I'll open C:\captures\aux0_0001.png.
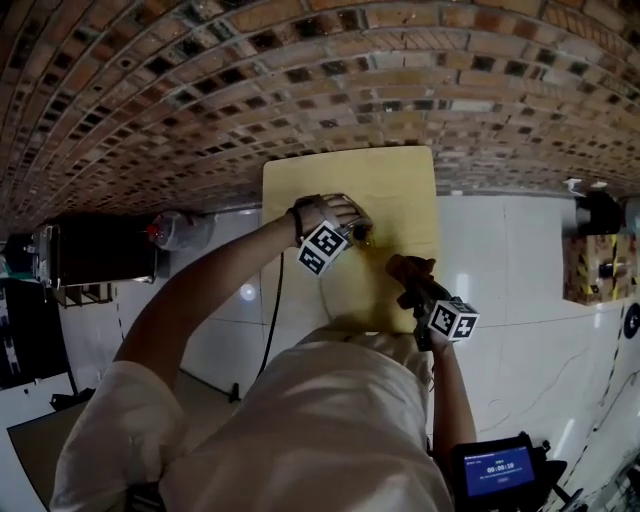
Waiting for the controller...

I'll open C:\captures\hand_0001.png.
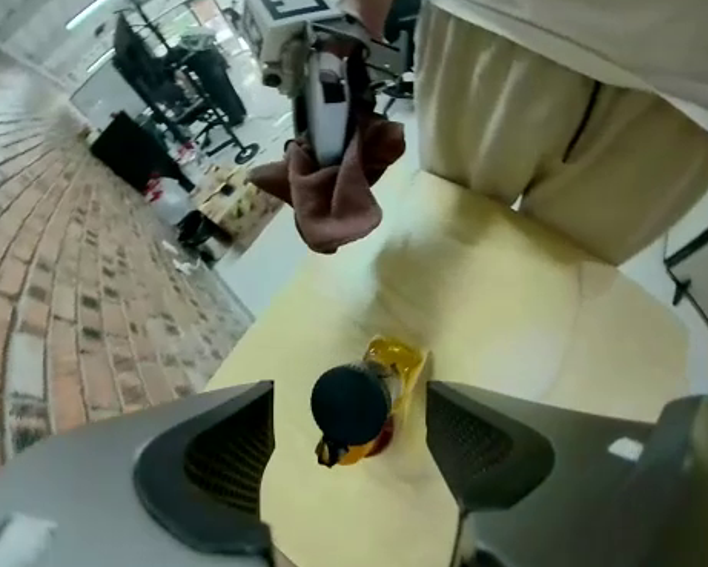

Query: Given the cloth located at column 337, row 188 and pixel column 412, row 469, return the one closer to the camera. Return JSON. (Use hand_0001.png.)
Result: {"value": "cloth located at column 337, row 188"}
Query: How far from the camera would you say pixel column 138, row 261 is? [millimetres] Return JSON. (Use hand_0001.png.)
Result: {"value_mm": 676}
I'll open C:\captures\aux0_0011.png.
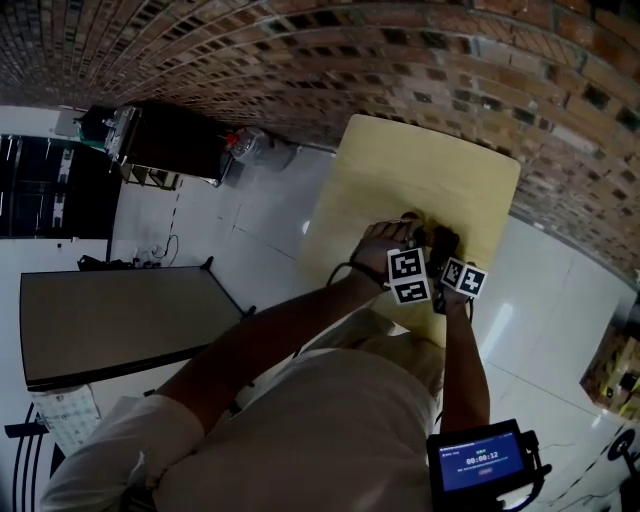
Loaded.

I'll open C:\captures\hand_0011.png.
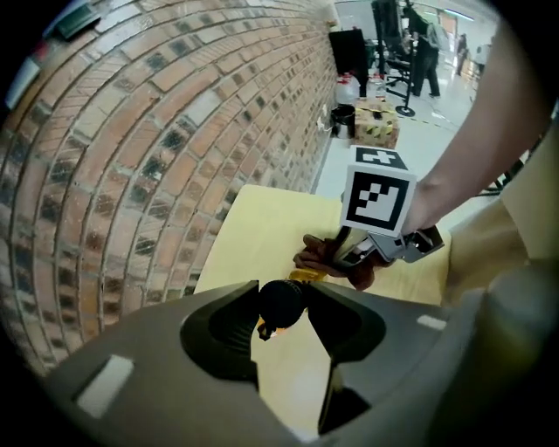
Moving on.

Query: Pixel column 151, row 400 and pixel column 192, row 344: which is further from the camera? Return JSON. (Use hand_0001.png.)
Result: {"value": "pixel column 192, row 344"}
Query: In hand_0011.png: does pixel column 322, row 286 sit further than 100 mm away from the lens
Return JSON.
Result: {"value": false}
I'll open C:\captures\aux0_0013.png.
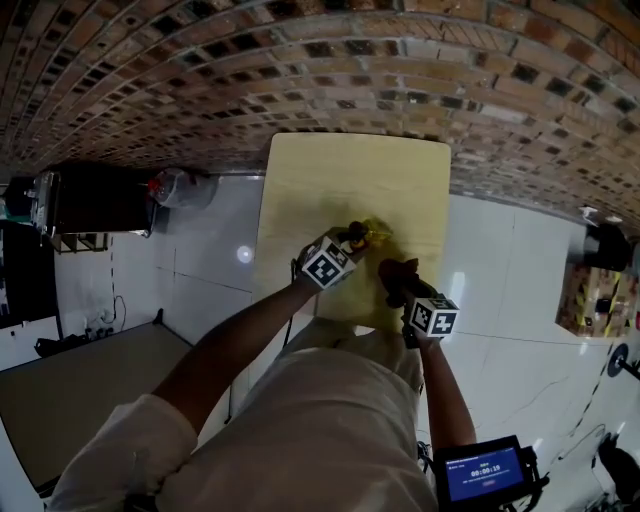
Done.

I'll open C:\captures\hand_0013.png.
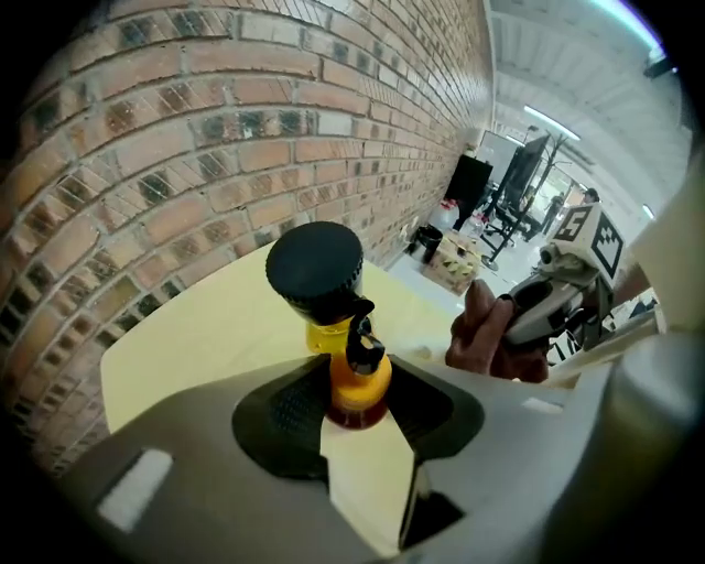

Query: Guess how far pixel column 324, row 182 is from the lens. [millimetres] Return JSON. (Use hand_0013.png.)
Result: {"value_mm": 412}
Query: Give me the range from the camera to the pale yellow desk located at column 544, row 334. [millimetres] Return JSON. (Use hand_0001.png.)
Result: {"value_mm": 244}
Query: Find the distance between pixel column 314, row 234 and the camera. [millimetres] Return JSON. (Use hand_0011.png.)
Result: {"value_mm": 297}
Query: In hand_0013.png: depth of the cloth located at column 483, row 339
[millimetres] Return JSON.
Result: {"value_mm": 138}
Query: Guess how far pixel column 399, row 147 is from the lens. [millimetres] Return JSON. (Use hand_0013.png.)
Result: {"value_mm": 571}
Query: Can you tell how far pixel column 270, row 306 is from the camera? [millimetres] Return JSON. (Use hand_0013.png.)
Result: {"value_mm": 262}
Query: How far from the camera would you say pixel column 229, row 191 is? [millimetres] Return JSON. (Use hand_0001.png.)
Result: {"value_mm": 1292}
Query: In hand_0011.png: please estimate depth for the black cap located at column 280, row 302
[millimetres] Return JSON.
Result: {"value_mm": 87}
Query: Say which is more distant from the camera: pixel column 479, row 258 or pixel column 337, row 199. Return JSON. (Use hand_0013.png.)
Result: {"value": "pixel column 479, row 258"}
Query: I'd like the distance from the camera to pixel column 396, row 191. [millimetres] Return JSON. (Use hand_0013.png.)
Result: {"value_mm": 770}
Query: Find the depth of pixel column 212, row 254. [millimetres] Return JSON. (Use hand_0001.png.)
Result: {"value_mm": 1437}
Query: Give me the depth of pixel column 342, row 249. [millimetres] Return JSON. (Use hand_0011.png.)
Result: {"value_mm": 181}
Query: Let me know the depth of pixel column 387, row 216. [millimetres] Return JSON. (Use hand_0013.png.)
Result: {"value_mm": 851}
